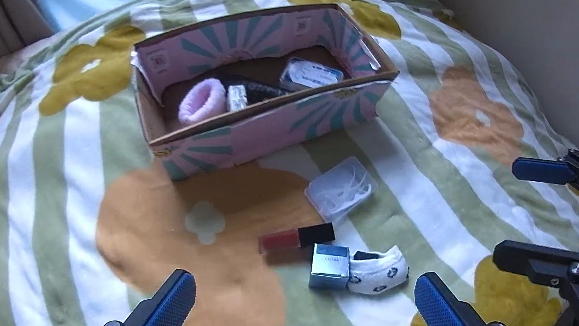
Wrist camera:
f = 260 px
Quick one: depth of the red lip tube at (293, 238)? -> Its depth is about 25.8 centimeters.
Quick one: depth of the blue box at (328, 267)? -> Its depth is about 23.4 centimeters.
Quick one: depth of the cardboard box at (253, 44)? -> Its depth is about 31.5 centimeters.
